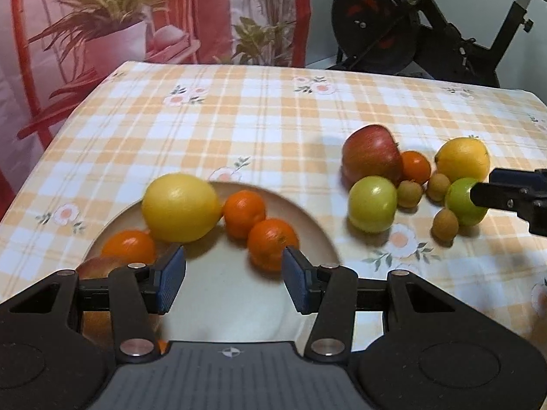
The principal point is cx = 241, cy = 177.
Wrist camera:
Give the position of the lemon in the camera frame (x right, y down, z forward), in m.
=> [-0.037, 0.029, 0.236]
